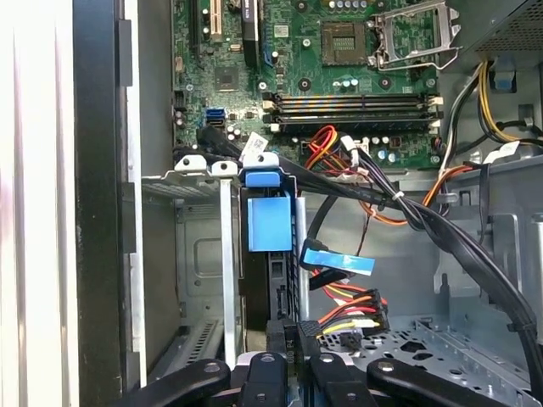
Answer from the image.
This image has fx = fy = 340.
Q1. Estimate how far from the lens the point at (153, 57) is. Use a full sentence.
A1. By my estimate, the point at (153, 57) is 245 millimeters from the camera.

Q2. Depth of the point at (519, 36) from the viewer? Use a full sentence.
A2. The depth of the point at (519, 36) is 261 millimeters.

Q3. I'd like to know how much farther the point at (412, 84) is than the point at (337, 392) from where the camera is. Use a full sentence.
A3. Relative to the camera, the point at (412, 84) is deeper than the point at (337, 392) by 221 millimeters.

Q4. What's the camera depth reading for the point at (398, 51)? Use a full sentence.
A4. The estimated depth of the point at (398, 51) from the camera is 309 millimeters.

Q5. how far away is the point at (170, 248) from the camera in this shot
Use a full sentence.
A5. Measured from the camera, the point at (170, 248) is 293 millimeters away.

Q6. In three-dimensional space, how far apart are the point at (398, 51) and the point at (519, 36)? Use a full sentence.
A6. The segment joining the point at (398, 51) and the point at (519, 36) has a length of 91 millimeters.

